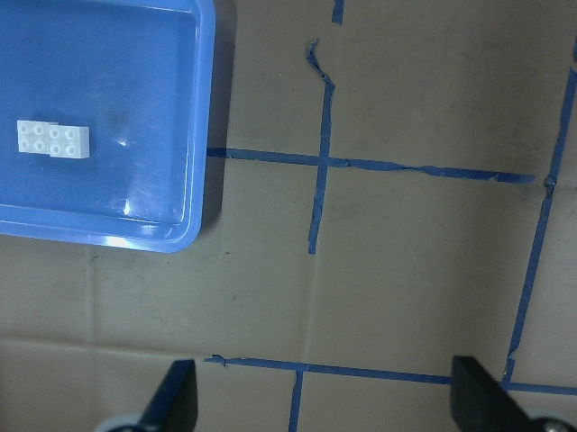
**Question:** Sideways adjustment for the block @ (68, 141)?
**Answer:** Around 23.4 centimeters to the left.

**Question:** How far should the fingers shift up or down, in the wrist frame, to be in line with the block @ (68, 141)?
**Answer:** It's 10.8 centimeters up.

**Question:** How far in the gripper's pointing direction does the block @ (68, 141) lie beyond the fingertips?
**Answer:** 26.7 centimeters from the fingertips.

